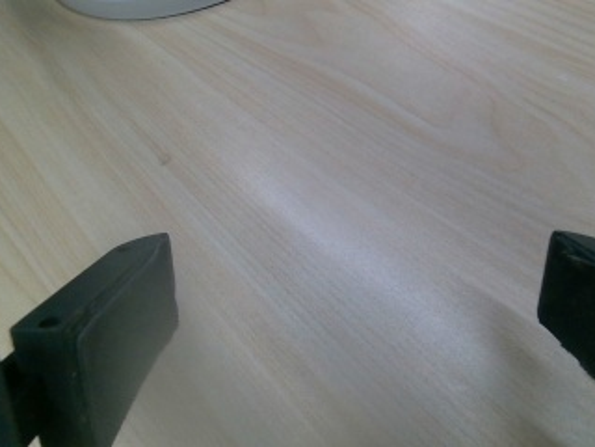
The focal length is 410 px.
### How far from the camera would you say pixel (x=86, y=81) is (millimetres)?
About 207 mm

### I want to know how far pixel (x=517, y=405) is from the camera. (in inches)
About 4.1 in

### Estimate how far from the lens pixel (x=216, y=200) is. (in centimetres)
About 15.6 cm

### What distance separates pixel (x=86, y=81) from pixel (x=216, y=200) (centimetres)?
About 11.0 cm

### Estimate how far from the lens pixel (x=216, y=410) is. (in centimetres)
About 12.0 cm

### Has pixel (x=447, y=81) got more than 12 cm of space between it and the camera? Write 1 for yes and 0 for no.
1

